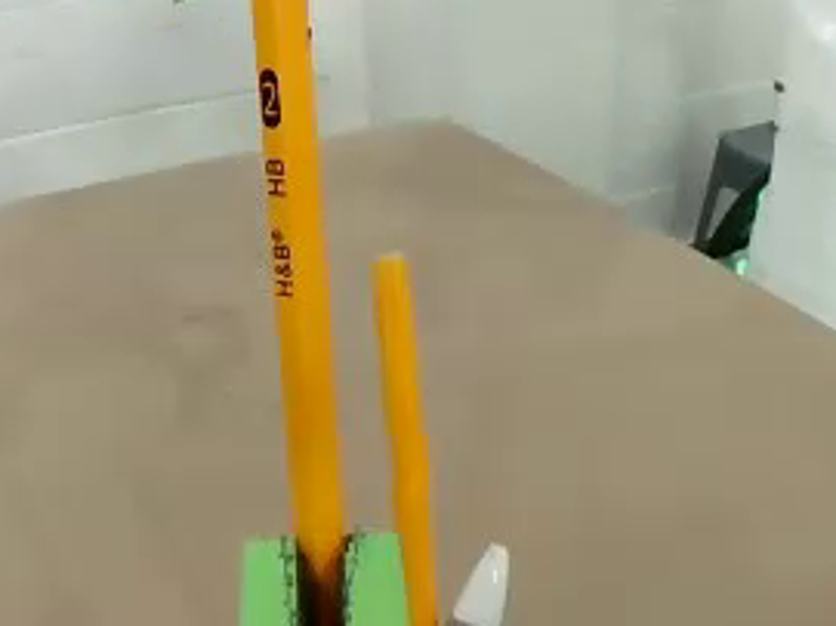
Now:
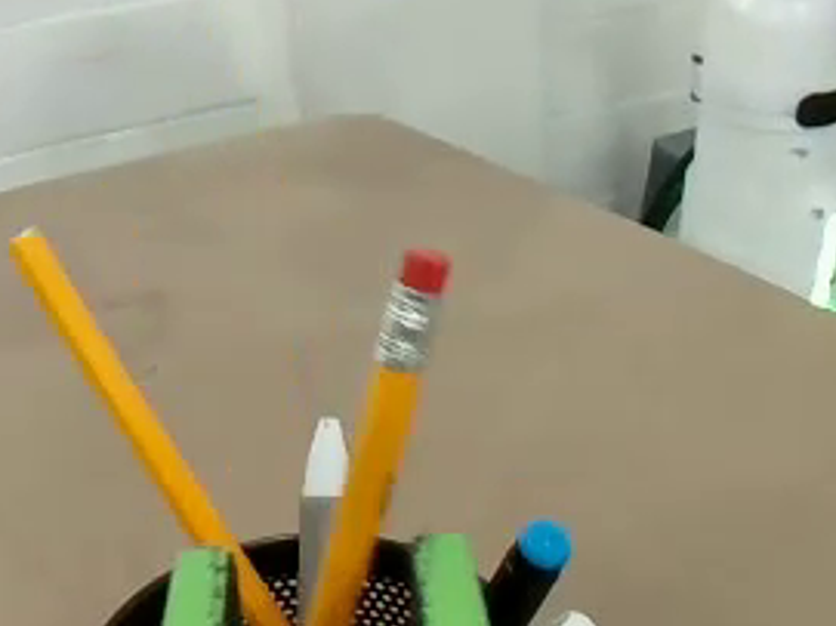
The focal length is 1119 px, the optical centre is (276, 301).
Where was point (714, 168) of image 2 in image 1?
[787, 199]
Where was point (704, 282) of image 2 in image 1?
[775, 329]
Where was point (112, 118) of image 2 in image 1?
[180, 91]
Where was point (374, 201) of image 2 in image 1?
[449, 221]
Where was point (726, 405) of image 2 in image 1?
[790, 467]
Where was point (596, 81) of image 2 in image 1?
[666, 74]
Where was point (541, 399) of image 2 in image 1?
[609, 450]
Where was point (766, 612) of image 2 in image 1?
out of view
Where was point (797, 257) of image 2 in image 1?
out of view
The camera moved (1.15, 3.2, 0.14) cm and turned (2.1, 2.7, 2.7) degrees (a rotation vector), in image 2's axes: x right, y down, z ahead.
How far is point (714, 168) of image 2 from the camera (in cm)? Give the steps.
Match in image 1: (787, 199)
Lens distortion: too large to triangulate
Depth ~ 72.0 cm
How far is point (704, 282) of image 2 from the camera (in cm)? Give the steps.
Match in image 1: (775, 329)
Lens distortion: too large to triangulate
Depth ~ 52.8 cm
